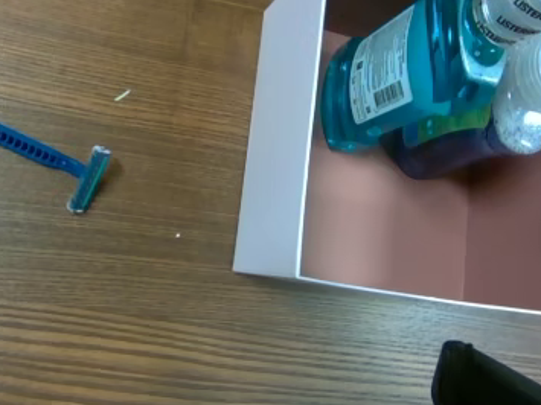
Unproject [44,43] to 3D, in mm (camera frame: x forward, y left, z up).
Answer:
(295, 143, 102)

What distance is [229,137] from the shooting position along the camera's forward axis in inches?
13.32

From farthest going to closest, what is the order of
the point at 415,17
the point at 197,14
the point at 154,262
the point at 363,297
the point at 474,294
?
the point at 474,294
the point at 363,297
the point at 197,14
the point at 154,262
the point at 415,17

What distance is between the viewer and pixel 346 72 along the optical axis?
0.332 meters

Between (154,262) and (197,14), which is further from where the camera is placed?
(197,14)

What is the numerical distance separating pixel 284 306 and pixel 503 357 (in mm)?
188

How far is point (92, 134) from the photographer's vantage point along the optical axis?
0.989 ft

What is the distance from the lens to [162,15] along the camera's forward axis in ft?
1.076

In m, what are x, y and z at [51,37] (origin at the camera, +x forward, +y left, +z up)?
(0.297, 0.140, 0.106)

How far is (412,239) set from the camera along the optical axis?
387 millimetres

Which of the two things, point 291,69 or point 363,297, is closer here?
point 291,69

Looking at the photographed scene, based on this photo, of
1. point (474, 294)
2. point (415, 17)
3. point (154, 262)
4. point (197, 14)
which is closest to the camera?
point (415, 17)

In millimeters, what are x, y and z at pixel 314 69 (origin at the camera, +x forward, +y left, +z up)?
(263, -22, 70)

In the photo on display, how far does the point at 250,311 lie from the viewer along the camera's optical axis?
0.331 metres

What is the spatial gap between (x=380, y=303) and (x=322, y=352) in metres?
0.057

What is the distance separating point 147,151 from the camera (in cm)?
31.4

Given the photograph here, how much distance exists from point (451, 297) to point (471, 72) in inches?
8.03

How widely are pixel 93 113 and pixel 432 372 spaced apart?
0.989ft

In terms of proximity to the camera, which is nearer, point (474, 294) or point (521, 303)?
point (521, 303)

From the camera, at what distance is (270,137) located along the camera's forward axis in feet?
0.994

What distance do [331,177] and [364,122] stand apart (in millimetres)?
57

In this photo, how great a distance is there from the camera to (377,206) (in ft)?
1.237
